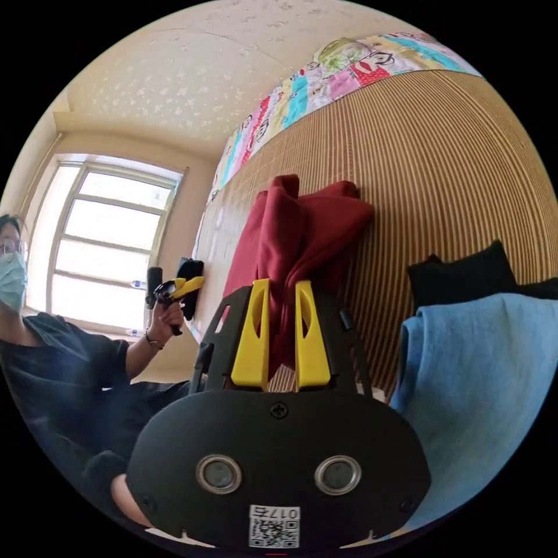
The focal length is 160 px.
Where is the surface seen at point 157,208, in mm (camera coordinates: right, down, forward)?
(-1458, -919, 1564)

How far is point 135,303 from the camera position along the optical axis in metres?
1.43

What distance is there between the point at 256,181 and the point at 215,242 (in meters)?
0.41

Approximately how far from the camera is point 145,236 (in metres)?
1.49

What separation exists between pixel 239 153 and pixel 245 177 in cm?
42.5

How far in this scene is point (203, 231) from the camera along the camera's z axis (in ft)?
3.79

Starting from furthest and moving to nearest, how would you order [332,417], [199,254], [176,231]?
[176,231], [199,254], [332,417]

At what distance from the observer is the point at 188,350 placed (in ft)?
5.47

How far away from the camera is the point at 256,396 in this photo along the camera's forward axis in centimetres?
4.9

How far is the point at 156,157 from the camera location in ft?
4.08

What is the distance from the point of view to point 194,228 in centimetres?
164.3

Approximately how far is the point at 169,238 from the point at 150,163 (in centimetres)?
96.4

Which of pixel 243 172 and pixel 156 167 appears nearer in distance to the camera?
pixel 243 172

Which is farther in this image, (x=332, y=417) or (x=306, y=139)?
(x=306, y=139)

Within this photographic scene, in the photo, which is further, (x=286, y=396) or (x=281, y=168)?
(x=281, y=168)

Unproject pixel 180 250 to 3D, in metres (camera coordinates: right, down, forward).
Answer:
(-1.066, -0.368, 1.606)

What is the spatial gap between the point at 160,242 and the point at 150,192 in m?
0.75

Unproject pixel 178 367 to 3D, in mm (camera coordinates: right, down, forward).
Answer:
(-1171, 990, 1586)

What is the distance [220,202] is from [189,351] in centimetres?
165.4

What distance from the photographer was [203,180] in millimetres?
1601

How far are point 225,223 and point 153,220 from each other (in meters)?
1.49

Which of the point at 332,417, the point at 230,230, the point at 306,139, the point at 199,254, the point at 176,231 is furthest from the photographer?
the point at 176,231

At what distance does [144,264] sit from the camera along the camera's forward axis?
4.834 feet
